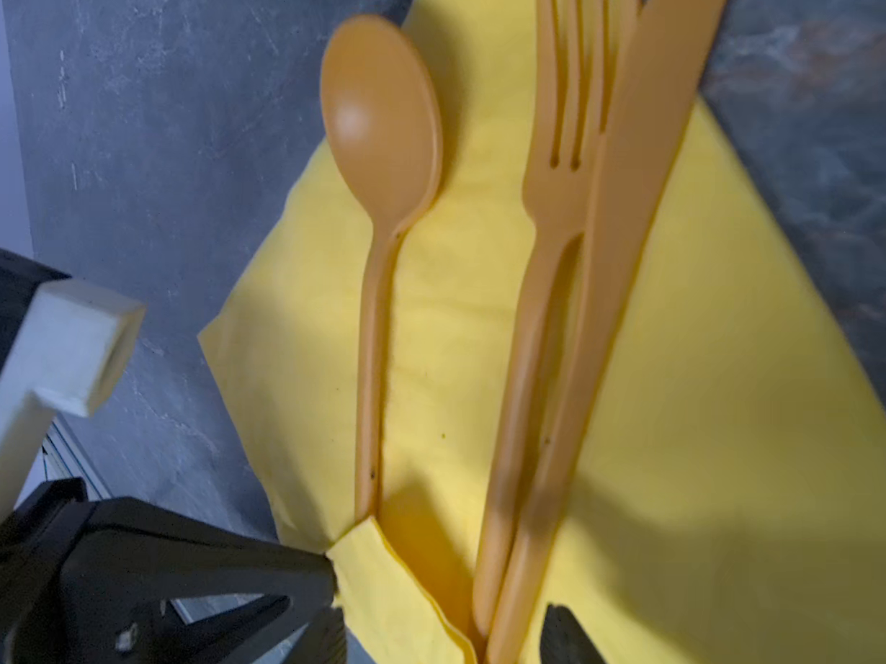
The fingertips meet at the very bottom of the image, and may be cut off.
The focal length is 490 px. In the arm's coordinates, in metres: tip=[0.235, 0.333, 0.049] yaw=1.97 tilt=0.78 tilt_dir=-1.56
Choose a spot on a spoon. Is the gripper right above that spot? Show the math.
Spoon: at (379, 104)
Where the gripper would land: (518, 562)
Error right in the picture ≈ -0.037 m
Error up in the picture ≈ 0.100 m
Picture right, in the arm's axes = (cos(yaw), sin(yaw)) = (cos(1.97), sin(1.97)) = (-0.389, 0.921)
Picture up, in the arm's axes = (-sin(yaw), cos(yaw)) = (-0.921, -0.389)
Move = error right · picture right + error up · picture up = -0.037 · (-0.389, 0.921) + 0.100 · (-0.921, -0.389) = (-0.078, -0.073) m
New position = tip + move = (0.235, 0.333) + (-0.078, -0.073) = (0.157, 0.260) m
Length of the move = √((-0.078)² + (-0.073)²) = 0.107 m
Lined up (within 0.02 m)? 0.107 ≥ 0.02, so no
